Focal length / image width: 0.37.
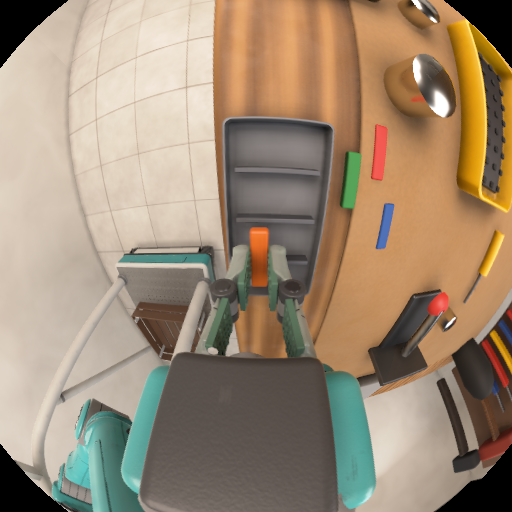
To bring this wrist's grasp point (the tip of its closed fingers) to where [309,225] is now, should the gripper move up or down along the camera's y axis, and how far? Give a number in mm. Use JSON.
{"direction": "up", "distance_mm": 37}

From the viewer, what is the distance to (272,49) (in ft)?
0.280

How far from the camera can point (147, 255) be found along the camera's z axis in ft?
3.089

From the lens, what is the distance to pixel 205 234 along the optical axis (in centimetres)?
103.6

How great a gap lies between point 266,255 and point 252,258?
0.035 feet

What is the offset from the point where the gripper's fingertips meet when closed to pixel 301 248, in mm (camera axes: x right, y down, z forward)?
(41, -17, 41)

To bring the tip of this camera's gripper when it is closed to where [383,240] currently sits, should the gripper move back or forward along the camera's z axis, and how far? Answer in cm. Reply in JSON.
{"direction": "forward", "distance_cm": 2.9}

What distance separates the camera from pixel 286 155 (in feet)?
0.438

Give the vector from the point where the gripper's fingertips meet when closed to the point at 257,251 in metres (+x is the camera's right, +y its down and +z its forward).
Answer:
(-0.001, -0.013, 0.000)

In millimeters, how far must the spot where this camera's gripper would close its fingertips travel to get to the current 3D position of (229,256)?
40

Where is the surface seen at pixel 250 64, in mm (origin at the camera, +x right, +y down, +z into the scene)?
(-4, -147, 94)

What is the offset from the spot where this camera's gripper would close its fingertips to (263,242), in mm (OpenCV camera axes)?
(3, -19, -4)

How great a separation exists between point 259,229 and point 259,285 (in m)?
0.048

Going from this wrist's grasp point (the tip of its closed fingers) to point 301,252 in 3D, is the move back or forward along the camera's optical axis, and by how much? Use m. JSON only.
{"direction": "forward", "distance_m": 0.044}

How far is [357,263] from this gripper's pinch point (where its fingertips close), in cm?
11.5

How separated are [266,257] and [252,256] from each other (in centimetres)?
1.0

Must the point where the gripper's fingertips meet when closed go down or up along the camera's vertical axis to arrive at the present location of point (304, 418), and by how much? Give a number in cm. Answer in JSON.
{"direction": "down", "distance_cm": 1.7}

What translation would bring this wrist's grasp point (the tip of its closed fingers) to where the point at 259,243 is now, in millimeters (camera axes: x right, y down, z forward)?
(0, -18, -3)

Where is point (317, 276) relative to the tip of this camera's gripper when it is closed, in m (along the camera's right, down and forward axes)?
(0.064, 0.012, 0.063)

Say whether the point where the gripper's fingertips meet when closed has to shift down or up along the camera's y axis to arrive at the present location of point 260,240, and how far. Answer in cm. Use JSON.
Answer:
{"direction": "up", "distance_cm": 2.0}
